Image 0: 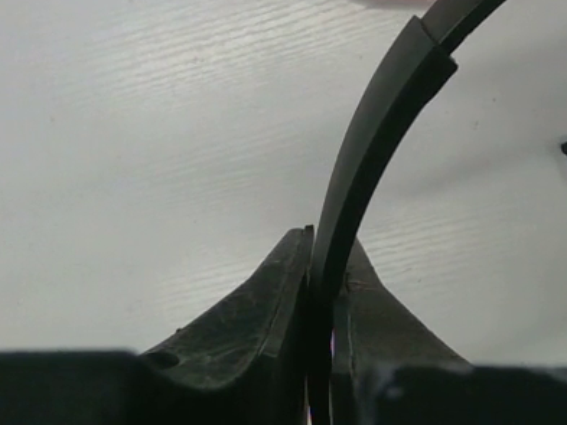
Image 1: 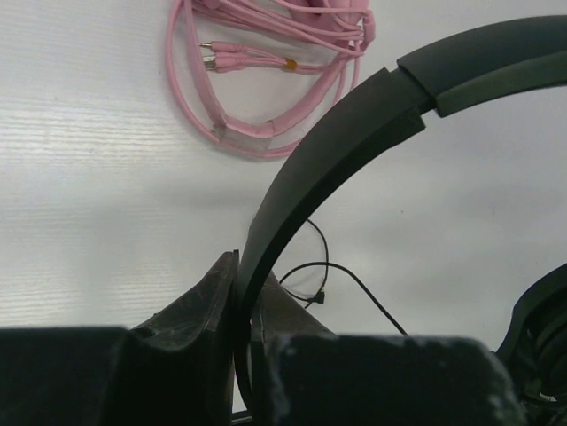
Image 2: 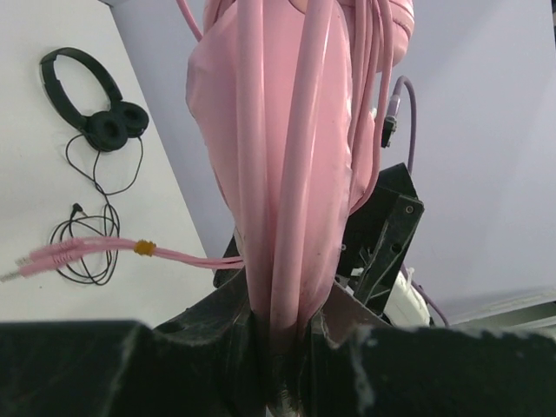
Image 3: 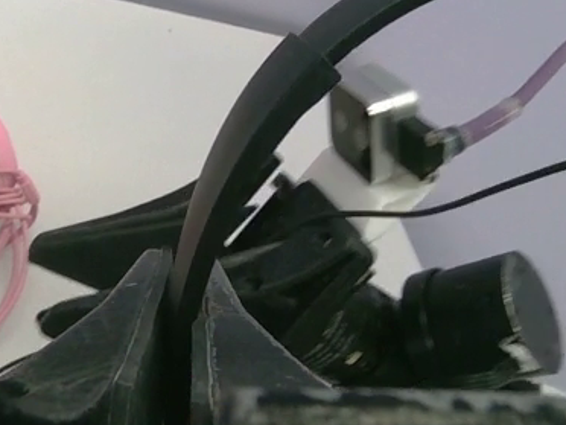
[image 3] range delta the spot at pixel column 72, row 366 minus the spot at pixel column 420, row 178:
-21.0 centimeters
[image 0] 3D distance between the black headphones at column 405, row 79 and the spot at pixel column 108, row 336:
36.4 centimeters
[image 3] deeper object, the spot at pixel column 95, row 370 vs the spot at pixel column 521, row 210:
the spot at pixel column 521, row 210
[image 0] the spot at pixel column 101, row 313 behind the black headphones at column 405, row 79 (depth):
32.4 centimeters
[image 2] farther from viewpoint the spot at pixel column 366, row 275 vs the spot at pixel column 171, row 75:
the spot at pixel column 171, row 75
